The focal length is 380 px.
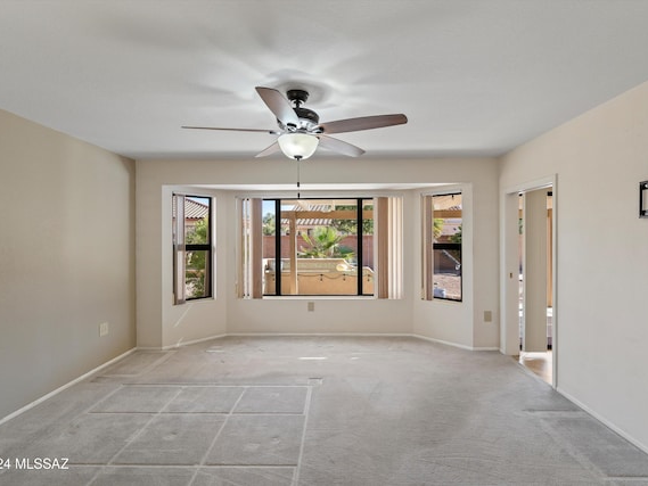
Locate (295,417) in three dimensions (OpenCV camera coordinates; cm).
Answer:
(-21, 133, 290)

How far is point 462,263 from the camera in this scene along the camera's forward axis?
189 inches

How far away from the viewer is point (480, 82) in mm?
2352

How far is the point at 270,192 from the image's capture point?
5.41 metres

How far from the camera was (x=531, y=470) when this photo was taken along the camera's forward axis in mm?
2209

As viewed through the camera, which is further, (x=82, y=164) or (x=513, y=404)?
(x=82, y=164)

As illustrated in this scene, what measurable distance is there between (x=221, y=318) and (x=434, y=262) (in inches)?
120

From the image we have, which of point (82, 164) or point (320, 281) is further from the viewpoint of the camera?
point (320, 281)

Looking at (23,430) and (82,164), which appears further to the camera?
(82,164)

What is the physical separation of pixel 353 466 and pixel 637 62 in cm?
283

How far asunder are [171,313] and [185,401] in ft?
6.12

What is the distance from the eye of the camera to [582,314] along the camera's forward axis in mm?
3015

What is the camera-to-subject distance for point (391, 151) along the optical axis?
4.29 metres

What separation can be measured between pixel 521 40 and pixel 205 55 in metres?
1.60

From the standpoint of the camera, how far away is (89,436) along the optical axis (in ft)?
8.77

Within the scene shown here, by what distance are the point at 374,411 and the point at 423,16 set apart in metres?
2.67

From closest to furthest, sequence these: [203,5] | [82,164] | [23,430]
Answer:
[203,5], [23,430], [82,164]

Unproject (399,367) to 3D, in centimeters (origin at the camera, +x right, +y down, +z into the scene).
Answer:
(80, 132, 401)

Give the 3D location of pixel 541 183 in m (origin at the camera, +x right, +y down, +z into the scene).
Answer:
(2.11, -0.57, 3.63)

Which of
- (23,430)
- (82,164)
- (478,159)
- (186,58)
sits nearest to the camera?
(186,58)

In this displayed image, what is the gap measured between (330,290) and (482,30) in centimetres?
450

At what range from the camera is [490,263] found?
459 centimetres

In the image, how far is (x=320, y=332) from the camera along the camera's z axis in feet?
17.6
